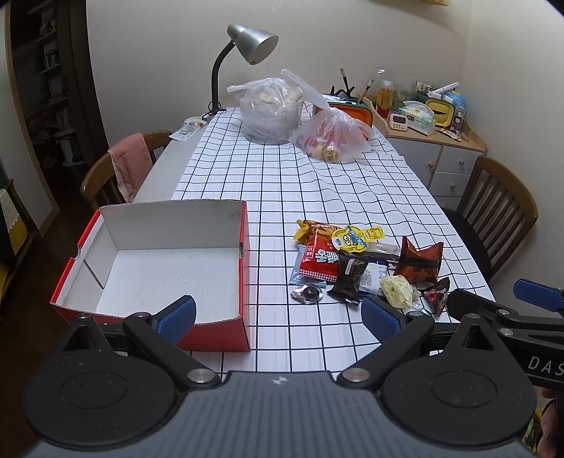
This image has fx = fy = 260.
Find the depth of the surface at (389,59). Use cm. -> roughly 93.7 centimeters
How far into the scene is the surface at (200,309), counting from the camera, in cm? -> roughly 38.6 centimeters
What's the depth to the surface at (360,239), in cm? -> roughly 44.9 centimeters
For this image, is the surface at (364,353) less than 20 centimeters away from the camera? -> no
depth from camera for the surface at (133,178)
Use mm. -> roughly 839 millimeters
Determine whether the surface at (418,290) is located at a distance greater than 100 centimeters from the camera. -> no
